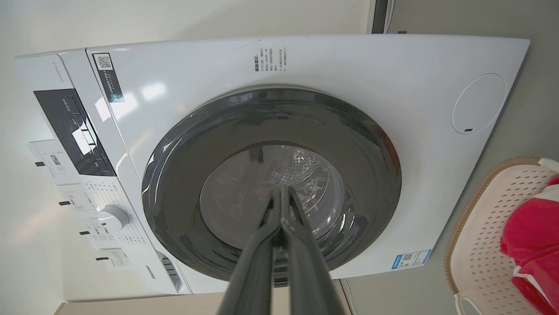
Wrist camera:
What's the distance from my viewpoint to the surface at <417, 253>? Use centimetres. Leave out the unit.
51.6

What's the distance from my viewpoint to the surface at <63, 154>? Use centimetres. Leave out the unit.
34.4

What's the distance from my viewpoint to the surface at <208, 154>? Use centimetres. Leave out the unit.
30.6

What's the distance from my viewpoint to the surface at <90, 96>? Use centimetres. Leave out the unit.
28.9

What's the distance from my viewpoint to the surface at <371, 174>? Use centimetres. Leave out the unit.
33.6

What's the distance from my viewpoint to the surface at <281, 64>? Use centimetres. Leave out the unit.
27.9

